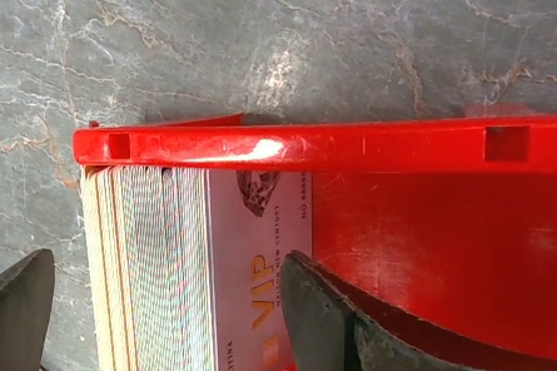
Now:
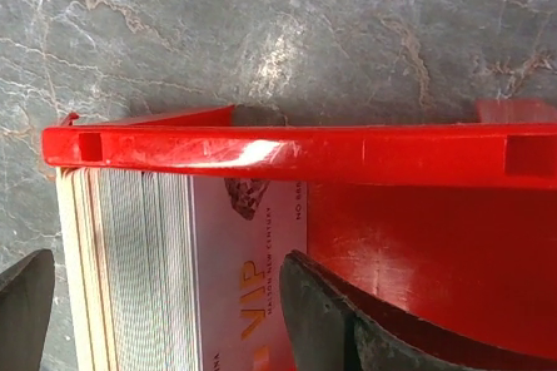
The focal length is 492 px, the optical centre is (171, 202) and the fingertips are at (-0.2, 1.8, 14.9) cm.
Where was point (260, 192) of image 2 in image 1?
[269, 191]
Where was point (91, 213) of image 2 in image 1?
[114, 211]
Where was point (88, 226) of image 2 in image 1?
[110, 223]
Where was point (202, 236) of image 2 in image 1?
[216, 230]
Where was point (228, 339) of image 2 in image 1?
[240, 328]
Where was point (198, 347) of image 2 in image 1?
[213, 336]
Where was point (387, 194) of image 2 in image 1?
[386, 194]
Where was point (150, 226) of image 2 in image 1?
[169, 222]
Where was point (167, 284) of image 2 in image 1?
[184, 277]
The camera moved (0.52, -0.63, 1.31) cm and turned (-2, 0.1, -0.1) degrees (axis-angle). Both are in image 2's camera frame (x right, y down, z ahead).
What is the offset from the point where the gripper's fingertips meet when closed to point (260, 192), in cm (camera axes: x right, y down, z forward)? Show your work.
Match in image 1: (269, 191)
Lens distortion: small
Corrected for the turn = (269, 191) rotated by (2, -0.1, 0.1) degrees = (268, 174)
Parallax in y = 174 - 192 = -18 px
Pixels from centre = 174 - 202 = -28 px
Depth = (focal length * move down - pixels from centre * move ahead) / parallax = (492 * (-0.63) - (-28) * 1.31) / (-18) = (-309.96 - (-36.68)) / (-18) = -273.28 / (-18) = 15.2 cm
Right of the camera = (x - centre x) * depth / focal length = (260 - 171) * 15.2 / 492 = 2.7 cm
Down from the camera = (y - centre y) * depth / focal length = (192 - 202) * 15.2 / 492 = -0.3 cm
From the fingertips = (right, down, depth) - fingertips = (2.7, -0.3, 15.2) - (-0.2, 1.8, 14.9) = (2.9, -2.1, 0.3) cm
If I closed now, would that point be between the fingertips? no
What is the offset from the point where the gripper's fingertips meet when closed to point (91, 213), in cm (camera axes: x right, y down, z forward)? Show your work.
Match in image 1: (114, 211)
Lens distortion: small
Corrected for the turn = (114, 211) rotated by (2, -0.1, 0.1) degrees = (113, 194)
Parallax in x = 113 - 91 = 22 px
Pixels from centre = 113 - 171 = -58 px
Depth = (focal length * move right - pixels from centre * move ahead) / parallax = (492 * 0.52 - (-58) * 1.31) / 22 = (255.84 - (-75.98)) / 22 = 331.82 / 22 = 15.1 cm
Right of the camera = (x - centre x) * depth / focal length = (91 - 171) * 15.1 / 492 = -2.5 cm
Down from the camera = (y - centre y) * depth / focal length = (213 - 202) * 15.1 / 492 = 0.3 cm
From the fingertips = (right, down, depth) - fingertips = (-2.5, 0.3, 15.1) - (-0.2, 1.8, 14.9) = (-2.3, -1.5, 0.2) cm
If I closed now, would that point be between the fingertips? maybe
